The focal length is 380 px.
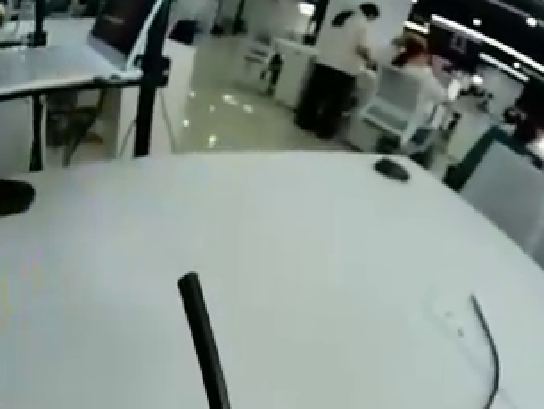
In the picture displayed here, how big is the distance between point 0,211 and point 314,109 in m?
3.53

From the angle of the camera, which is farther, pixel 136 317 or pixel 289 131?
pixel 289 131

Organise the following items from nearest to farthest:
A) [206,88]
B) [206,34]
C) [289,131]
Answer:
[289,131]
[206,88]
[206,34]

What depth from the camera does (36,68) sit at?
0.51 meters

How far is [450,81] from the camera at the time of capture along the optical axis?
10.592ft

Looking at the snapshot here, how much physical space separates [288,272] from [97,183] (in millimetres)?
303

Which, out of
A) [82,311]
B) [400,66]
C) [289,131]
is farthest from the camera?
[289,131]

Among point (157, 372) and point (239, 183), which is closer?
point (157, 372)

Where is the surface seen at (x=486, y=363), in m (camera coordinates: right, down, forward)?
(0.307, 0.197, 0.431)

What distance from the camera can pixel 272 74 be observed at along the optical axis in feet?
14.93

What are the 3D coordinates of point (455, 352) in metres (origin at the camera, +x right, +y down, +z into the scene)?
(0.249, 0.178, 0.428)

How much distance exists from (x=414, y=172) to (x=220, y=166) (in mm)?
654

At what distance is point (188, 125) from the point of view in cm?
306.3

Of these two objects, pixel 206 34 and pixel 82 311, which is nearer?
pixel 82 311

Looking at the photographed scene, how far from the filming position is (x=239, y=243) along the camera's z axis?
47.9 cm

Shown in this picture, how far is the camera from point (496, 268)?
71.1cm

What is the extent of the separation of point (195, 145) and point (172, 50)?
0.96 m

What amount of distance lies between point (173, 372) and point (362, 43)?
11.376 ft

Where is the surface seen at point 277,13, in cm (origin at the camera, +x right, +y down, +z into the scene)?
(17.1, -294.8, 526.6)

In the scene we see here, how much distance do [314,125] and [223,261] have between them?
136.07 inches

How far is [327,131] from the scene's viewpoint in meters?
3.72

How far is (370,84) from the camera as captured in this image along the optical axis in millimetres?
3441

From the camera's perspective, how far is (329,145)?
362.9cm
